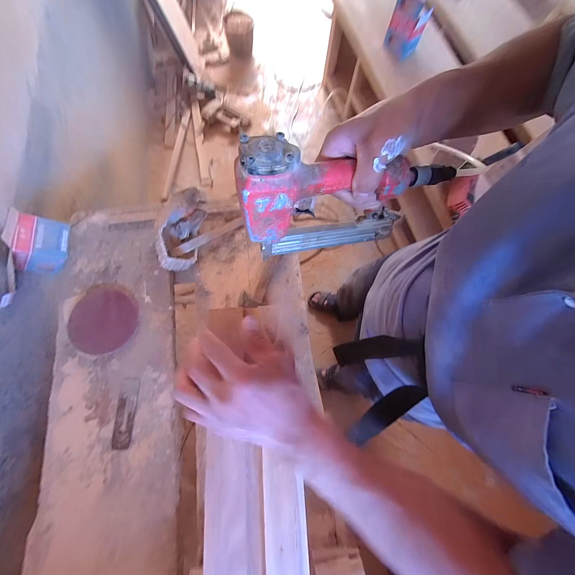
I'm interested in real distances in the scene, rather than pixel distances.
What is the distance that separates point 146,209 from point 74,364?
47.0cm

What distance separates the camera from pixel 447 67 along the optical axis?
1.455 metres

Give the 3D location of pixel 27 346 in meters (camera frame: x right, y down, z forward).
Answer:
(-0.749, 0.169, 0.715)

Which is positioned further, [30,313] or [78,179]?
[78,179]

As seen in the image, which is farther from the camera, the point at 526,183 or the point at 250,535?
the point at 250,535

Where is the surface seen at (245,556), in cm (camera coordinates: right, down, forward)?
(-4.6, 29.7, 27.4)

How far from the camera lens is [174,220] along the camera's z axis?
2.521ft

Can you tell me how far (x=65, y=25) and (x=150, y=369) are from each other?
1542 mm

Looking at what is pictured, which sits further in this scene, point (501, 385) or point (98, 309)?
point (98, 309)

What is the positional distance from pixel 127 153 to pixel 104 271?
1.090 metres

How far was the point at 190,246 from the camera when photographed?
2.379ft

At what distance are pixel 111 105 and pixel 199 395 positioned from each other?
71.11 inches

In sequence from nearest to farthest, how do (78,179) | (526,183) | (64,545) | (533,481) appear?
(533,481)
(526,183)
(64,545)
(78,179)

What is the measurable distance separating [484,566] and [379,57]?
5.700 feet

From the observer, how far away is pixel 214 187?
63.85 inches

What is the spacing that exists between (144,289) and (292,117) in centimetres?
171.8

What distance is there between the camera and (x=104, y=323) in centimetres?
65.1

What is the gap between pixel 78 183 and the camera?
0.982 metres

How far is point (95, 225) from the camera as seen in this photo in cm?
74.7

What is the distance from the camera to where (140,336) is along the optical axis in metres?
0.666

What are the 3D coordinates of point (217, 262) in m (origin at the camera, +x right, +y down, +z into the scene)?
(-0.207, -0.073, 0.734)

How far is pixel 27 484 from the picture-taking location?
0.676m

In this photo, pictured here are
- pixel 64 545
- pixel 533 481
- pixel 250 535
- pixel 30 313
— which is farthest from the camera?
pixel 30 313
